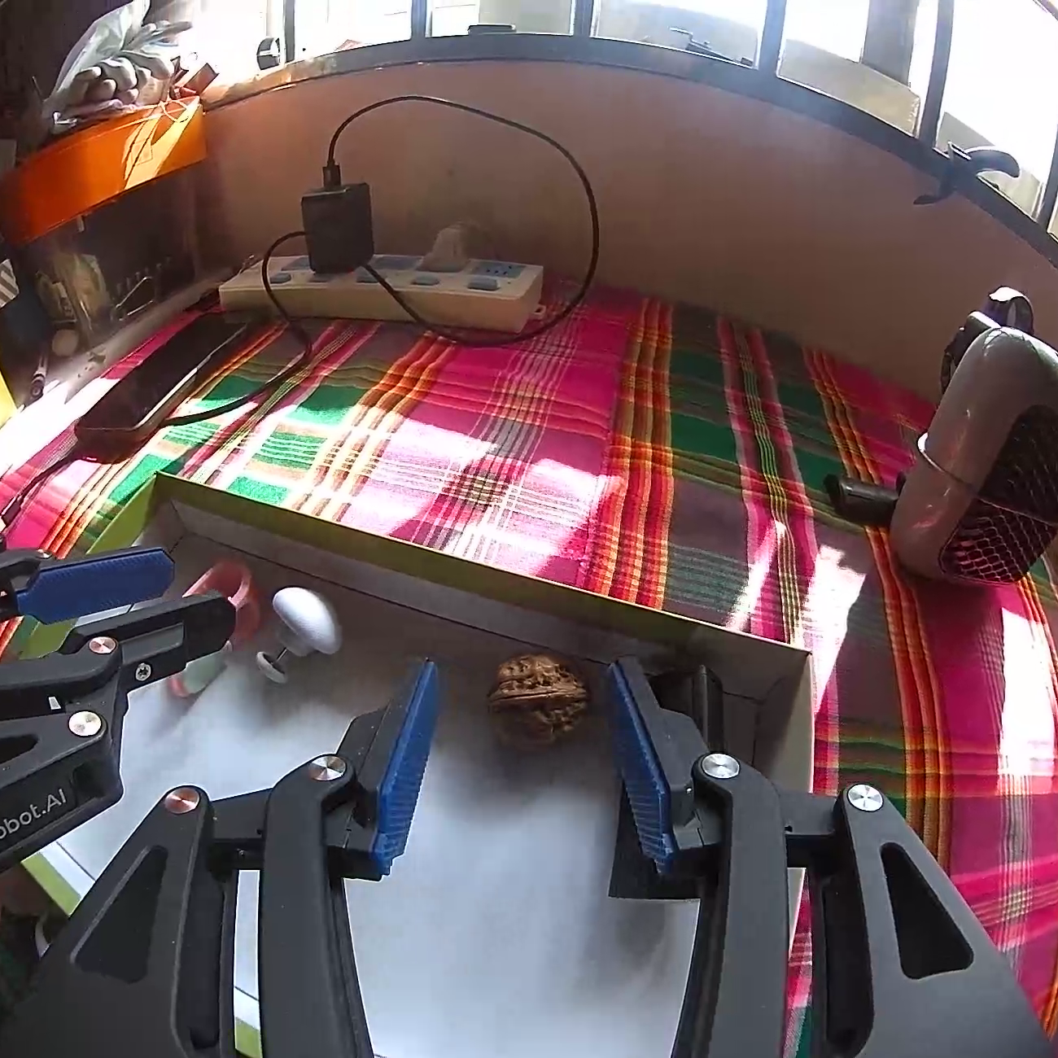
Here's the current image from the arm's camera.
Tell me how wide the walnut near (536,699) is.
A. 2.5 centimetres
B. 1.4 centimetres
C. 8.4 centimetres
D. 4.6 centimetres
A

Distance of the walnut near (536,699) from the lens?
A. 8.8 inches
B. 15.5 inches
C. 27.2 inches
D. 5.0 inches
D

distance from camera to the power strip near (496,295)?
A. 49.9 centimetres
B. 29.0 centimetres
B

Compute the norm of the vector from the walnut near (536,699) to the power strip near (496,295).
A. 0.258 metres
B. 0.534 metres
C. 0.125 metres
A

